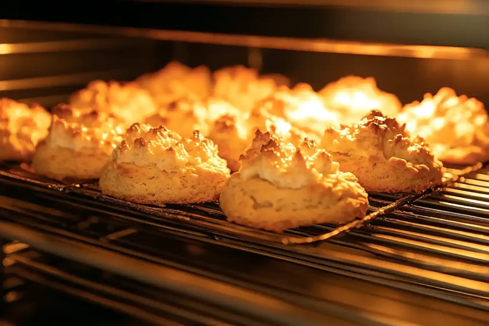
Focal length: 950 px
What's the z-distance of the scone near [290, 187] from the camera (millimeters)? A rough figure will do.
about 474 mm
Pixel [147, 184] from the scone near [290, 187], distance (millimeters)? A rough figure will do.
about 83 mm
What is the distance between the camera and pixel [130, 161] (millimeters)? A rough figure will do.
about 517 mm
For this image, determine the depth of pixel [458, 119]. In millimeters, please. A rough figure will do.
about 575 mm
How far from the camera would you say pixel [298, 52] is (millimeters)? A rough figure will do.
about 694 mm
